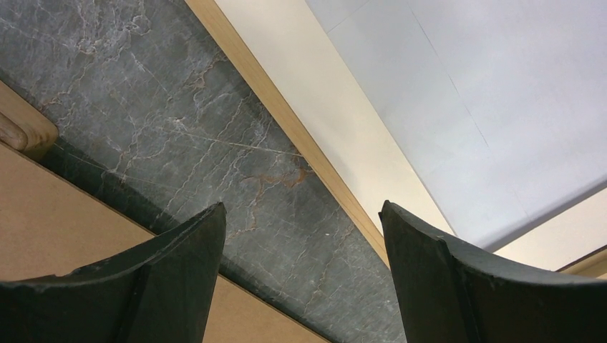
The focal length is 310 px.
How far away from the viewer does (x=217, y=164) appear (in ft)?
0.654

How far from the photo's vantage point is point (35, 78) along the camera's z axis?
187mm

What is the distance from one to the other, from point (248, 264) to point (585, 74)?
0.238 meters

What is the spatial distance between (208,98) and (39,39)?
4.05 inches

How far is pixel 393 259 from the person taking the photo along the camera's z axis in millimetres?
132

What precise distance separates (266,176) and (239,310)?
0.322 ft

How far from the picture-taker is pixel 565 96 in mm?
178

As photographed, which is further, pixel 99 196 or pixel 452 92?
pixel 99 196

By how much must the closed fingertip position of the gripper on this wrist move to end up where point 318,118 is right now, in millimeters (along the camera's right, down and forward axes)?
(8, -50, 29)

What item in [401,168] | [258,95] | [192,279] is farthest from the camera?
[401,168]

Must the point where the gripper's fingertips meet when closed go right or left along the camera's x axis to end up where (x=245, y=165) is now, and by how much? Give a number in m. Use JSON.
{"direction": "left", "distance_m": 0.038}

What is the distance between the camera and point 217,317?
21.8cm

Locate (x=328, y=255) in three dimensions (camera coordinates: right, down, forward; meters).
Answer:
(0.014, 0.058, 0.216)

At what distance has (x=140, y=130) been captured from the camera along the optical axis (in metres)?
0.194

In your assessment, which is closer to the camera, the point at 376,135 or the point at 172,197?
the point at 376,135

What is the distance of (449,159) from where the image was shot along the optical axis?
0.624ft

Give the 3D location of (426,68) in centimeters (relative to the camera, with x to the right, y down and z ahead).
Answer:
(6.7, -6.0, 17.5)

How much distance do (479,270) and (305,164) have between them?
13.6 cm

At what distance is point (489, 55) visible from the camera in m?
0.172

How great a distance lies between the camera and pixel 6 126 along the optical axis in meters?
0.172

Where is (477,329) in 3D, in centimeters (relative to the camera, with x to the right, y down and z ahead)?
(3.7, 3.5, 6.8)

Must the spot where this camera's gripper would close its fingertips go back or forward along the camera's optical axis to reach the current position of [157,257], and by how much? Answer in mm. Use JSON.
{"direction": "back", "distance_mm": 65}

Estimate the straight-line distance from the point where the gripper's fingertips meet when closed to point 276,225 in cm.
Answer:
6.7

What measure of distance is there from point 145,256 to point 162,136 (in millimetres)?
129

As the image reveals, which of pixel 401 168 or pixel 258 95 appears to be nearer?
pixel 258 95

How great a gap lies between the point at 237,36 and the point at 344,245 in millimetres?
146

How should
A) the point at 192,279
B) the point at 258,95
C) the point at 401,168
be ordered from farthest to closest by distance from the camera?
1. the point at 401,168
2. the point at 258,95
3. the point at 192,279
